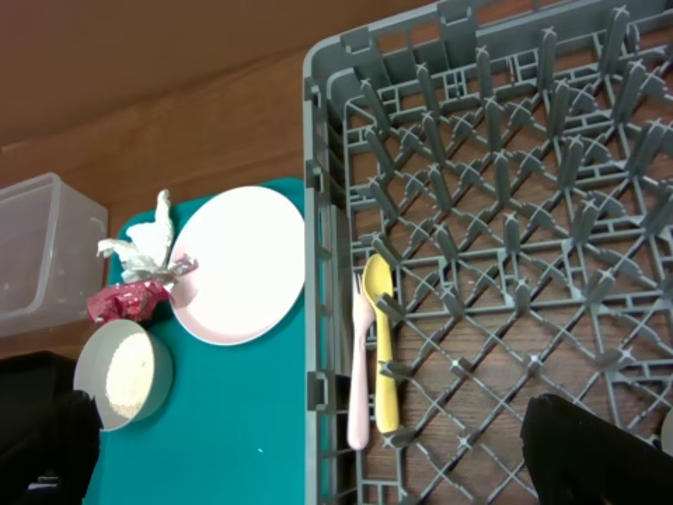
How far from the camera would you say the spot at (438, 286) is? I'd say 43.3cm.
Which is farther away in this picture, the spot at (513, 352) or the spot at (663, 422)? The spot at (513, 352), by depth.
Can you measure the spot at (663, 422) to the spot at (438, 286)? Best guess: 19.0cm.
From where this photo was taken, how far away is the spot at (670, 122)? Somewhere near 40.6cm.
